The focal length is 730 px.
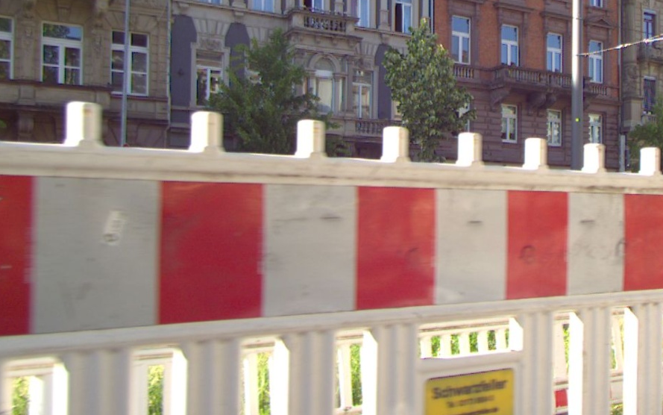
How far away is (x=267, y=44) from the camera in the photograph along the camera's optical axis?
2559 centimetres

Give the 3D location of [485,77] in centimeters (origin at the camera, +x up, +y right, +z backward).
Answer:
(601, 740, -3465)

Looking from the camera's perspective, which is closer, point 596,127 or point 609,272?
point 609,272

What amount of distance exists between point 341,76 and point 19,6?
39.5ft

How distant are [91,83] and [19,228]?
17.7 feet

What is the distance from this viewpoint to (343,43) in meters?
30.6

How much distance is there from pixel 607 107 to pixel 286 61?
18.6 m

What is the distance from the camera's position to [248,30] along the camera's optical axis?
30.1 metres

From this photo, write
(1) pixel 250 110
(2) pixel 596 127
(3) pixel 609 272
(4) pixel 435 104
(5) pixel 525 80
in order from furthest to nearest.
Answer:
(2) pixel 596 127 > (5) pixel 525 80 > (1) pixel 250 110 > (4) pixel 435 104 > (3) pixel 609 272

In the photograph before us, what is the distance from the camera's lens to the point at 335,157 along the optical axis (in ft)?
103

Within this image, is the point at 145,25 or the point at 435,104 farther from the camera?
the point at 145,25

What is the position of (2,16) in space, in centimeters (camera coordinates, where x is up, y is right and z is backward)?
(639, -1137, -2677)

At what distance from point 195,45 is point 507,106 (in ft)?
50.9

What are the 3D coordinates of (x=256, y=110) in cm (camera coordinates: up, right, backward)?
(303, -240, -2419)

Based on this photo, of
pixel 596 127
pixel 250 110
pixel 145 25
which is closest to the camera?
pixel 250 110

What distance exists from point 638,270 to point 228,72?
75.1 ft

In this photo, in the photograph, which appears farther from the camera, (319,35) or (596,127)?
(596,127)

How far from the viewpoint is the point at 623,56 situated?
127ft

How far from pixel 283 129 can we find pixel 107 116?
22.3 feet

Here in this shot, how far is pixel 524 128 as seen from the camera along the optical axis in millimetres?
36088

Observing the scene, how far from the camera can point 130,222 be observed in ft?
93.4

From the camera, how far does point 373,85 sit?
32.5m

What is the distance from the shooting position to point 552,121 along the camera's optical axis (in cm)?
3747
